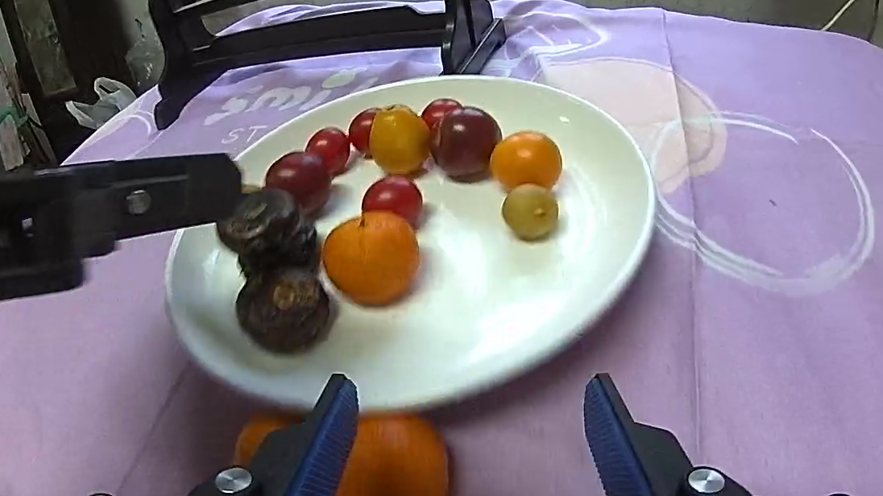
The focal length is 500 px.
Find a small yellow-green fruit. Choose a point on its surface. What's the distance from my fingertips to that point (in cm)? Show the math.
Where the fingertips would meet: pixel (476, 395), depth ≈ 12.9 cm
Small yellow-green fruit: pixel (530, 210), depth ≈ 23.2 cm
Ahead = object depth - fingertip depth = 23.2 - 12.9 = 10.3 cm
Right of the fingertips ≈ 2.6 cm
Down from the fingertips ≈ -5.9 cm
Straight-line distance = sqrt(ahead^2 + right^2 + down^2) = sqrt(10.3^2 + 2.6^2 + (-5.9)^2) = 12.2 cm
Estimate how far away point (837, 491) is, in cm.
13.1
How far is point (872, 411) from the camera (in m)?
0.146
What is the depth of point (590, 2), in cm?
89.8
